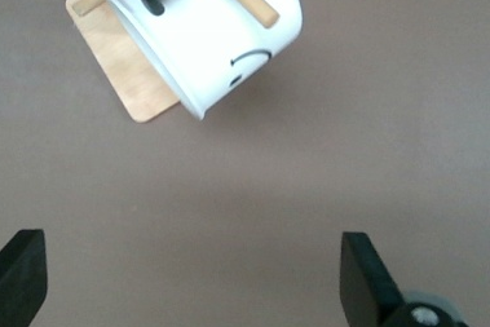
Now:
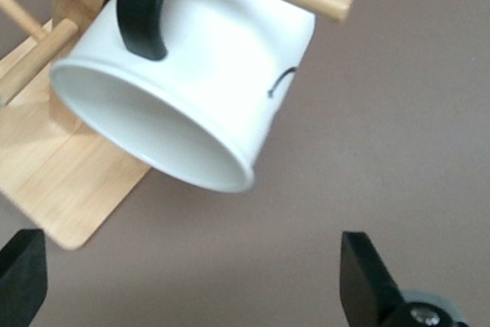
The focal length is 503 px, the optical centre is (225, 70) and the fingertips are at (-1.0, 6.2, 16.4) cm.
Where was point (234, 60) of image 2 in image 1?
[215, 30]
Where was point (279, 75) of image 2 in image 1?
[247, 52]
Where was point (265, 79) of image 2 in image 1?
[234, 51]
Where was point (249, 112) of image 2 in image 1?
[213, 72]
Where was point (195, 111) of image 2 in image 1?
[169, 62]
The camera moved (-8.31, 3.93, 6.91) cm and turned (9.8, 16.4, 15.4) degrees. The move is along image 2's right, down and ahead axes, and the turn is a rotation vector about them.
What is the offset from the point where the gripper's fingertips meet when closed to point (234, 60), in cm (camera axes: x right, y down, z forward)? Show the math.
In image 1: (215, 30)
Lens distortion: small
Corrected for the turn = (215, 30) rotated by (-9.8, -16.4, -15.4) degrees = (68, 140)
Shift in x = 68 - 234 = -166 px
Pixels from centre = 68 - 225 = -157 px
Depth = (focal length × move right - pixels from centre × move ahead) / shift = (503 × (-8.31) - (-157) × 6.91) / (-166) = (-4179.93 - (-1084.87)) / (-166) = -3095.06 / (-166) = 18.6 cm
Right of the camera = (x - centre x) × depth / focal length = (234 - 225) × 18.6 / 503 = 0.3 cm
Down from the camera = (y - centre y) × depth / focal length = (60 - 70) × 18.6 / 503 = -0.4 cm
Offset = (right, down, depth) - fingertips = (0.3, -0.4, 18.6) - (-1.0, 6.2, 16.4) = (1.3, -6.6, 2.2) cm
Is that point where the fingertips would close? no
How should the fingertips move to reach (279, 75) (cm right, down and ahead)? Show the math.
In image 1: (247, 52)
Lens distortion: small
Corrected for the turn = (247, 52) rotated by (-9.8, -16.4, -15.4) degrees = (108, 153)
Shift in x = 108 - 279 = -171 px
Pixels from centre = 108 - 225 = -117 px
Depth = (focal length × move right - pixels from centre × move ahead) / shift = (503 × (-8.31) - (-117) × 6.91) / (-171) = (-4179.93 - (-808.47)) / (-171) = -3371.46 / (-171) = 19.7 cm
Right of the camera = (x - centre x) × depth / focal length = (279 - 225) × 19.7 / 503 = 2.1 cm
Down from the camera = (y - centre y) × depth / focal length = (75 - 70) × 19.7 / 503 = 0.2 cm
Offset = (right, down, depth) - fingertips = (2.1, 0.2, 19.7) - (-1.0, 6.2, 16.4) = (3.1, -6.0, 3.3) cm
Is that point where the fingertips would close? no
